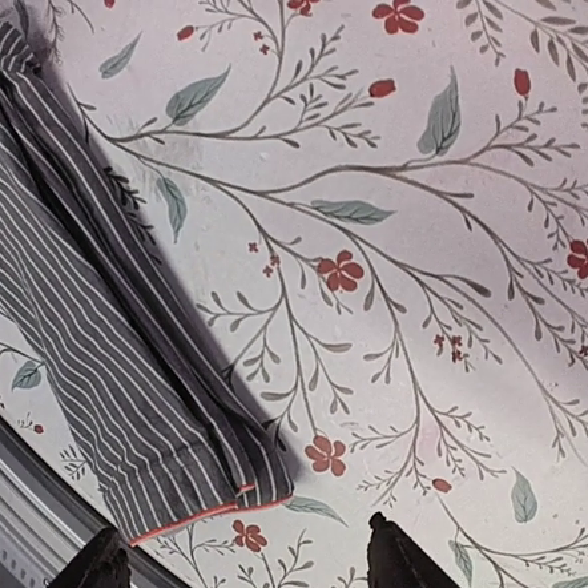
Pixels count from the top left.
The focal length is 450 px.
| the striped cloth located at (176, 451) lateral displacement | 1.0 in to the left |
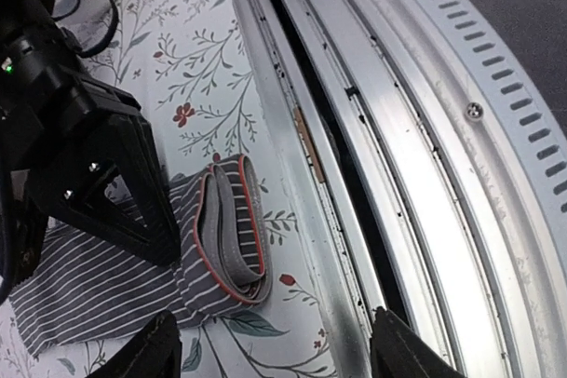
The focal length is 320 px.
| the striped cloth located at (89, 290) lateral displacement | 5.4 in to the left |
